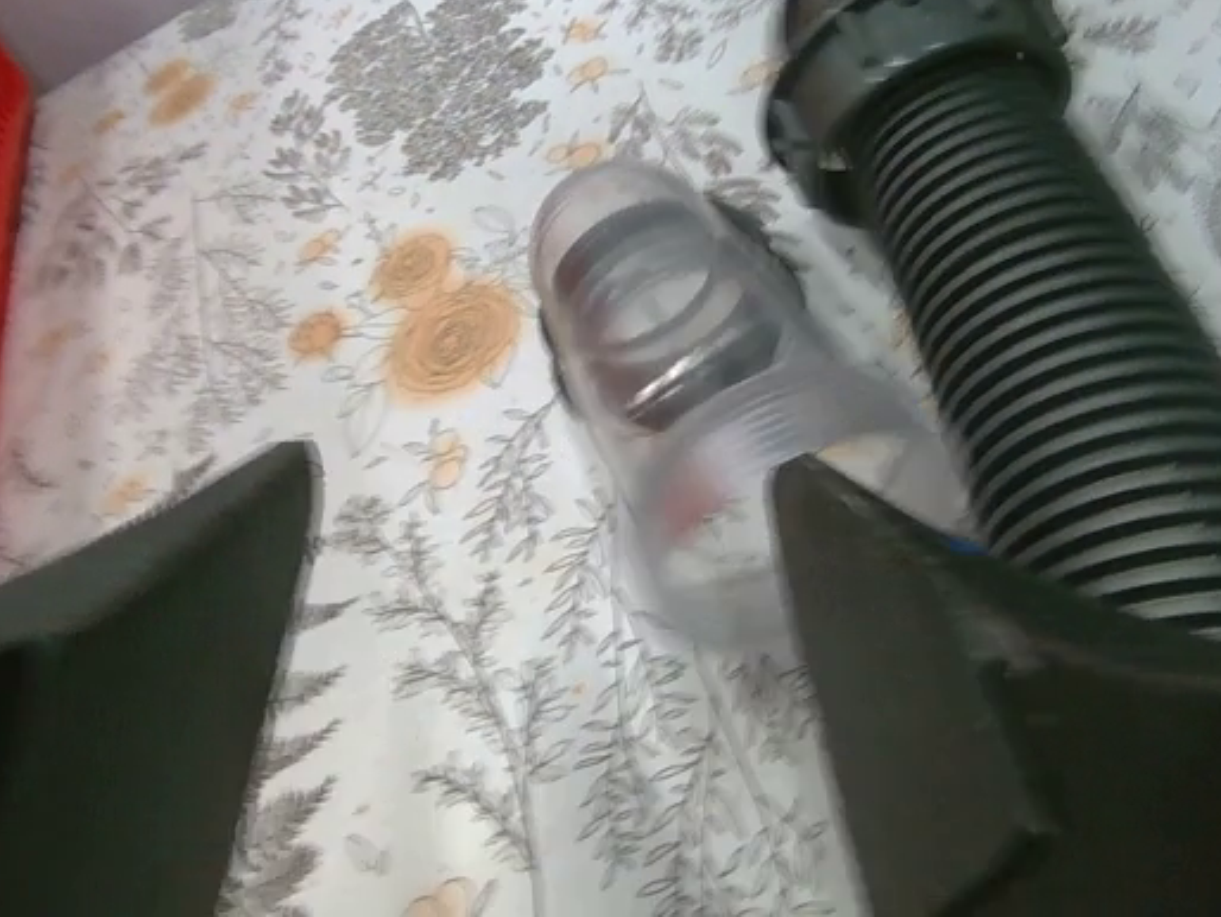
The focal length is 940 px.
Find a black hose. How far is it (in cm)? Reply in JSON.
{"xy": [1127, 476], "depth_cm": 12.9}
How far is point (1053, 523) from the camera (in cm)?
13.2
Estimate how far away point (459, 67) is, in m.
0.376
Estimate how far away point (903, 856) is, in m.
0.094
